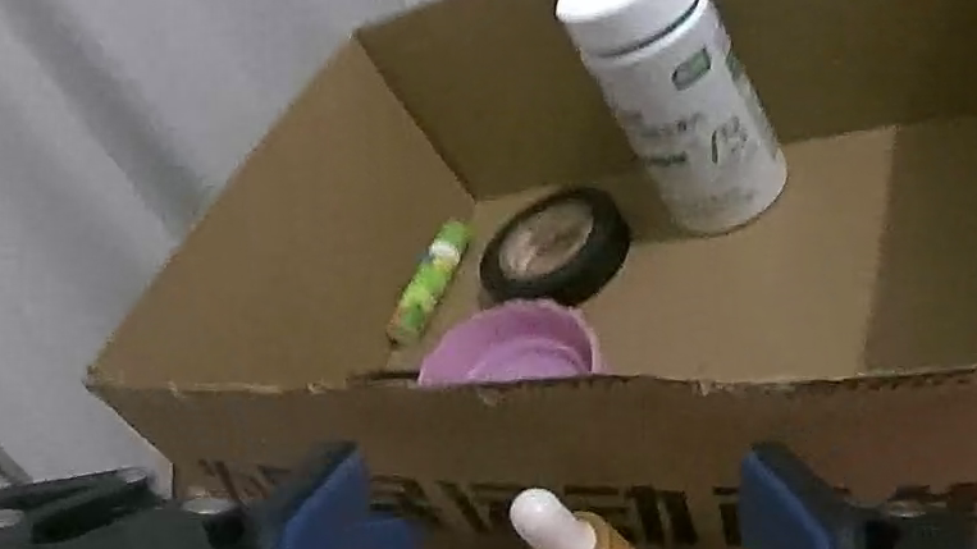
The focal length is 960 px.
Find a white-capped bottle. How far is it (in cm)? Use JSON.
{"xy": [647, 30], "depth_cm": 33.2}
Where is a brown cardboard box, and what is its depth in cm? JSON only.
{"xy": [903, 324], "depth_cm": 30.6}
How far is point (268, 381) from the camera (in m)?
0.39
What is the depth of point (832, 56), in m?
0.36
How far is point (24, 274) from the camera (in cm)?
111.9
